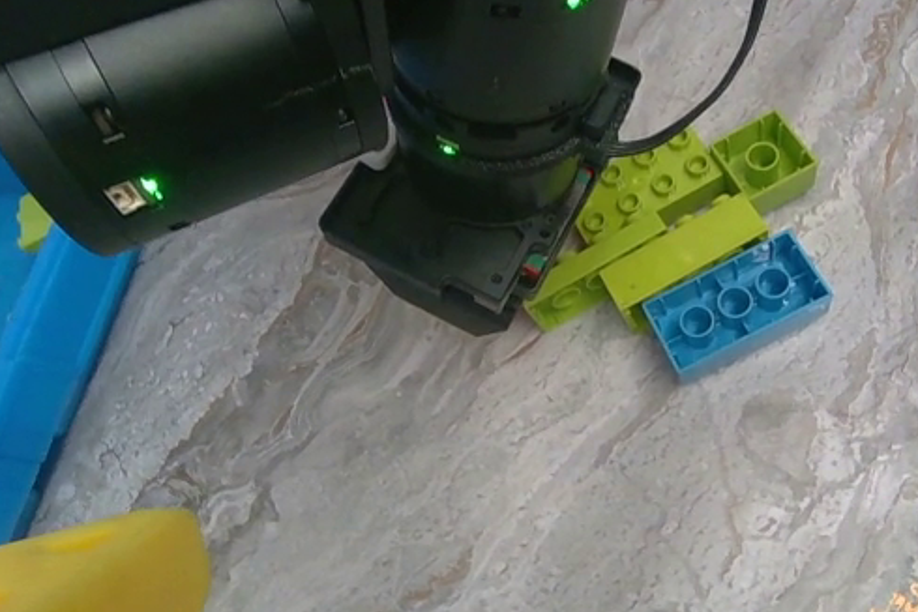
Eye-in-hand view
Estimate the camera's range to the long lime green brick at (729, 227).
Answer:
approximately 11.0 inches
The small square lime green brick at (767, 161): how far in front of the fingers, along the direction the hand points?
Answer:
approximately 9.1 inches
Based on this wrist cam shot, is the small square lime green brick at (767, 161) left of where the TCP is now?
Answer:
nope
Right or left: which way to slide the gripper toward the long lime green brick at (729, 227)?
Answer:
right
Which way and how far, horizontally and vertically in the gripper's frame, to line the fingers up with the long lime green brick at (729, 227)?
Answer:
right 2.4 inches, down 1.2 inches
